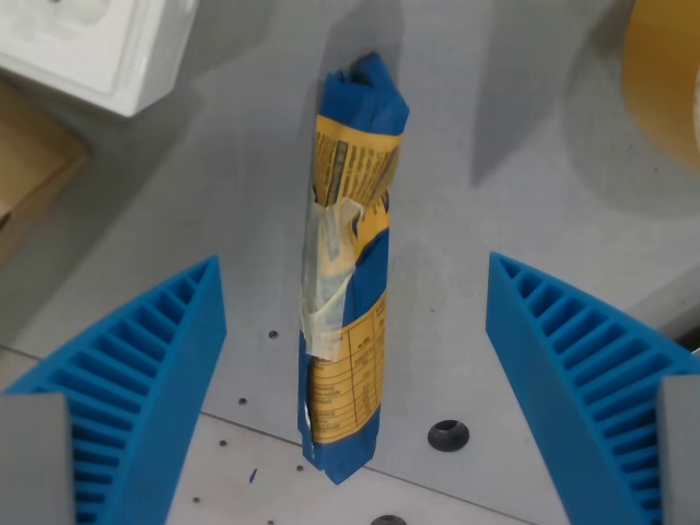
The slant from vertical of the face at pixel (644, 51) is 1 degree.
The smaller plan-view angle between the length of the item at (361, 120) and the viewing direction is 3 degrees.
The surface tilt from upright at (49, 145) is 1 degree.
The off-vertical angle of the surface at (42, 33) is 34 degrees.
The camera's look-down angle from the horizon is 64 degrees.
